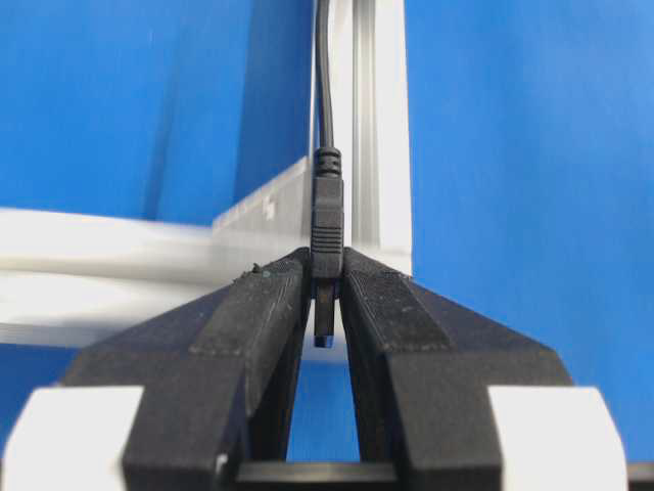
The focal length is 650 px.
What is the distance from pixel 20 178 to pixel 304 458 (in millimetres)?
125

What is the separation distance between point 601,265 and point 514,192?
0.041 meters

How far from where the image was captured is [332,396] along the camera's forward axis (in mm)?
200

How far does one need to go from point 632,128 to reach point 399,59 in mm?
115

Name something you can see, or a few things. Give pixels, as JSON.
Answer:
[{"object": "wire", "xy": [325, 219]}]

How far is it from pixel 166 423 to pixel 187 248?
0.117 m

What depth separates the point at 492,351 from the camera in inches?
2.98

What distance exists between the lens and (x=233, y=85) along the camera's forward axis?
23.8 cm

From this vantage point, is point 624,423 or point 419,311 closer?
point 419,311

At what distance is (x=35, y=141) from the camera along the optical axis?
214 millimetres

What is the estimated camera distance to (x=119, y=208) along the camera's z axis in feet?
0.690

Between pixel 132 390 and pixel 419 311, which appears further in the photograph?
pixel 419 311

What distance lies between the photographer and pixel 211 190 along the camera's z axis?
0.719 ft

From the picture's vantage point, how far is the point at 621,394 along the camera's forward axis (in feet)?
0.720

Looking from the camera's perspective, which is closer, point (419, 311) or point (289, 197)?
point (419, 311)

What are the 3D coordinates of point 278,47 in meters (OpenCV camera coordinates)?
(-0.014, -0.074, 0.249)

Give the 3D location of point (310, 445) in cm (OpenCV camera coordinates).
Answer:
(-0.2, 6.0, 19.2)

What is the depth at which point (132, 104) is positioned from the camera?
226 mm
